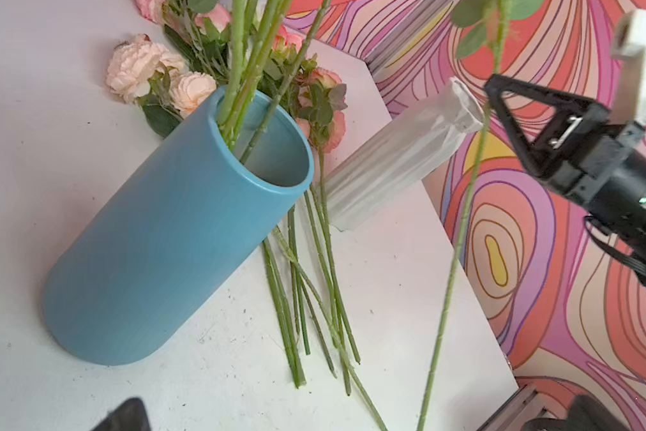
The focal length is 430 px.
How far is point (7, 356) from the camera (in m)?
0.281
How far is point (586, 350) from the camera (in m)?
0.728
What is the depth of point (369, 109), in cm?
87.7
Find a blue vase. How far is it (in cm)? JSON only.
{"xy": [197, 206], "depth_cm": 22.2}
